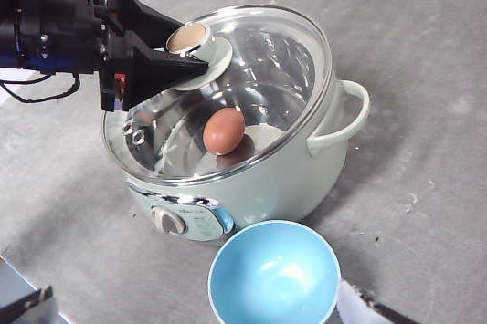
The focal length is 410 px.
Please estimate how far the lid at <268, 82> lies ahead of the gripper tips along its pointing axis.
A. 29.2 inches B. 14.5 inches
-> B
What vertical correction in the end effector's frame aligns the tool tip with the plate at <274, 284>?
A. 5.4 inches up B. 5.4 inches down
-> B
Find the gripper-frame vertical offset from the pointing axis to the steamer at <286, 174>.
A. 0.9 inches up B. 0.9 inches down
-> B
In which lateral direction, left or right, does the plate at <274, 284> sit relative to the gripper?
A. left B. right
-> B
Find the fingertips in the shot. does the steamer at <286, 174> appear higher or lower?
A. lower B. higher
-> B
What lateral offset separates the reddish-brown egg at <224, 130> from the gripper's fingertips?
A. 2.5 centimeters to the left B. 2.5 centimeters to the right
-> B
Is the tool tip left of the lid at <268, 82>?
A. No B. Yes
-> B
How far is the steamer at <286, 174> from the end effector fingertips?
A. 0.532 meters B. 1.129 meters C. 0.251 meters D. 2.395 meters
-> C
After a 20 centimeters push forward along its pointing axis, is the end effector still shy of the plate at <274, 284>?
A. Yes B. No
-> A
